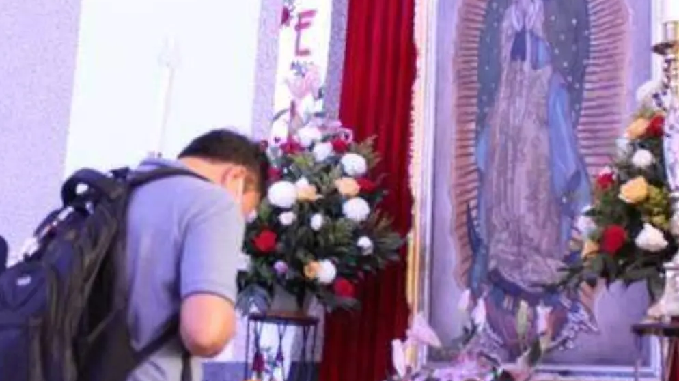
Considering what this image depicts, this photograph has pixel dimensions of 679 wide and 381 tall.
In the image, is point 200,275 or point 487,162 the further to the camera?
point 487,162

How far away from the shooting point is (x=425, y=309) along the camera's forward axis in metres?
5.14

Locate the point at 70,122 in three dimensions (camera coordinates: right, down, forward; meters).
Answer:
(-1.47, -0.37, 7.34)

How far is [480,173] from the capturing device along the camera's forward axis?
508 cm

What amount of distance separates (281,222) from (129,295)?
2819 millimetres

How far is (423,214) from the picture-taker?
5.23m

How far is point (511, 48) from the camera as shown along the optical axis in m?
5.08

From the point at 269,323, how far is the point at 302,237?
0.68 metres

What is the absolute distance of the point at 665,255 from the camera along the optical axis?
12.3ft

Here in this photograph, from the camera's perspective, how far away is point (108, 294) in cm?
219

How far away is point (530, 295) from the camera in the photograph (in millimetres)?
4799

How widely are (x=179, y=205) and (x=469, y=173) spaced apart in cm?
300

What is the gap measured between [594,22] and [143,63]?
2949 millimetres

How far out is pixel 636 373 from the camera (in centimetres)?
377

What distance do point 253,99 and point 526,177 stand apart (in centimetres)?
186

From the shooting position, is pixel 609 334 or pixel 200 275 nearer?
pixel 200 275

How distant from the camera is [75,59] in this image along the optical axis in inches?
293

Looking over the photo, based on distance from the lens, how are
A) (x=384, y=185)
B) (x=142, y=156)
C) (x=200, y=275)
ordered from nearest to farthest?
(x=200, y=275) < (x=384, y=185) < (x=142, y=156)

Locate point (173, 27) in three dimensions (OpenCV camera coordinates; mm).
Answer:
(-845, -831, 6875)

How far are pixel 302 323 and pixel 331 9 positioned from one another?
1579mm

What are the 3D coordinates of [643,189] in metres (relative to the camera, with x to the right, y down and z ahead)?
(0.84, 0.00, 3.75)

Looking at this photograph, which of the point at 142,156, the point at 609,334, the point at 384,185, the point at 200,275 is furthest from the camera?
the point at 142,156

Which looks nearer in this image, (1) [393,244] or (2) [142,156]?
(1) [393,244]
